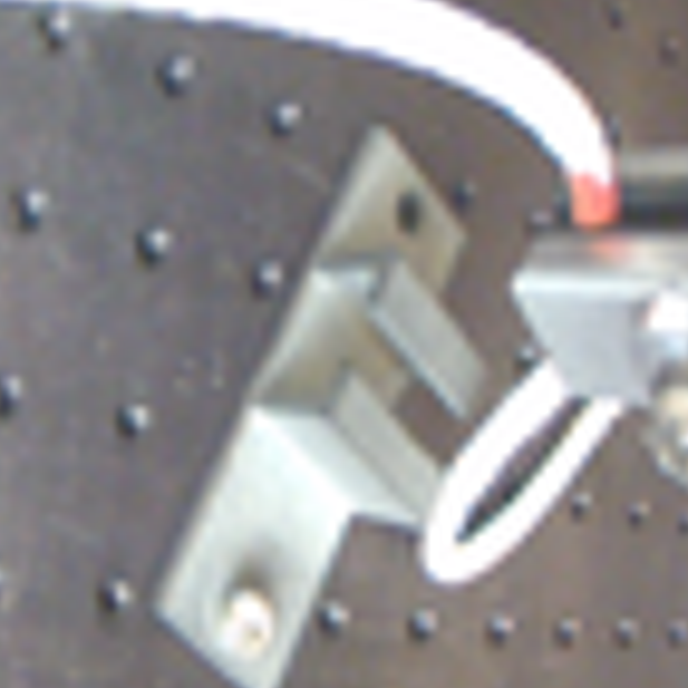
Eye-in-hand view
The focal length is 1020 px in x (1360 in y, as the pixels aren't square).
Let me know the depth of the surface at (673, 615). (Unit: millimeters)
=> It's roughly 279 mm from the lens.
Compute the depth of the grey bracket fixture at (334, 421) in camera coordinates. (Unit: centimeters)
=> Somewhere near 17.4 cm.
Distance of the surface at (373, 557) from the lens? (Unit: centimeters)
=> Its depth is about 21.4 cm.
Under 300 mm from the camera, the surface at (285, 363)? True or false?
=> true
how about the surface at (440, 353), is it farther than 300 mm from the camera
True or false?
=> false
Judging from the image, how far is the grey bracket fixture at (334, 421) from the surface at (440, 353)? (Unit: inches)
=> 1.1 in
